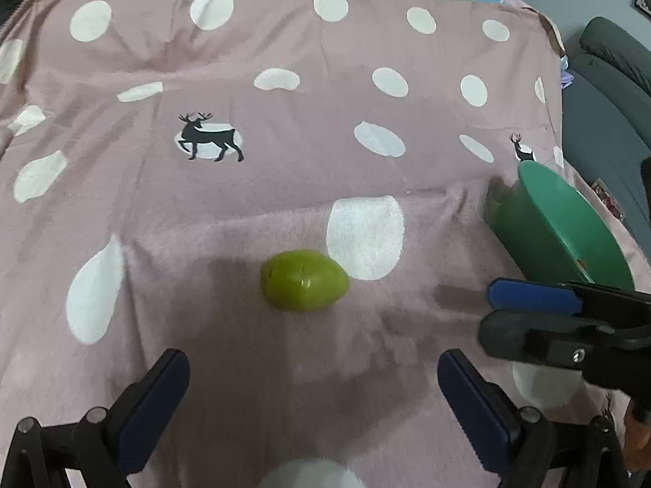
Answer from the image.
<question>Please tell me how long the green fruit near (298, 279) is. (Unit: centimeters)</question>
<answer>Somewhere around 5.1cm.</answer>
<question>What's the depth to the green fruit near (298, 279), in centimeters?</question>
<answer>The green fruit near (298, 279) sits about 16.3cm away.</answer>
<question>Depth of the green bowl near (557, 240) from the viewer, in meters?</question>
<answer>Roughly 0.177m from the viewpoint.</answer>
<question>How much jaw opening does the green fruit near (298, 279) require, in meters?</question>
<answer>Roughly 0.035m.</answer>
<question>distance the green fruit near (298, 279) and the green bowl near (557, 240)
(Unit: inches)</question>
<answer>roughly 7.9in</answer>
